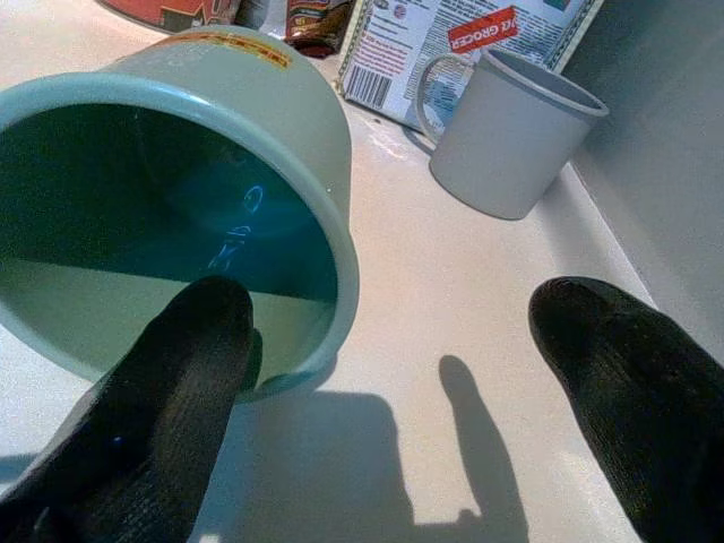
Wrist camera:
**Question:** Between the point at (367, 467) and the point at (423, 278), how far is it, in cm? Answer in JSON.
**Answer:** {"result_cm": 10.0}

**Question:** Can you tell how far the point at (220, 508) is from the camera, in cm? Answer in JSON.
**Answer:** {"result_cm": 11.0}

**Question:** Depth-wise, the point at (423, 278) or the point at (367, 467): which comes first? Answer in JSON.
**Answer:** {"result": "point at (367, 467)"}

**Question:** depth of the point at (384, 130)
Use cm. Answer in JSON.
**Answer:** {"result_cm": 34.0}

